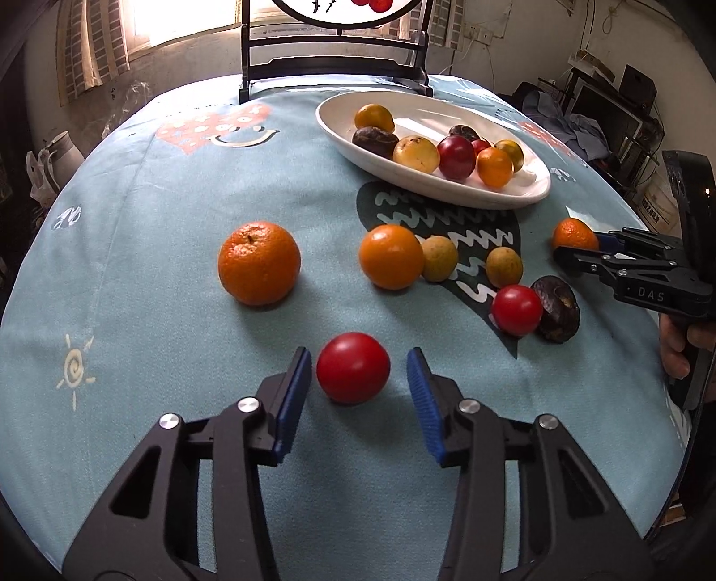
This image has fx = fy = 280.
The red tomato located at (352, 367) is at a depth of 4.0 inches.
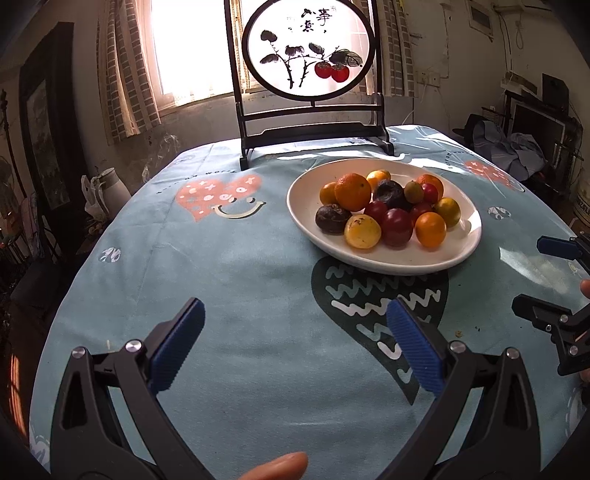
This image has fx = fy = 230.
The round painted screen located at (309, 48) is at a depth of 15.1 inches.
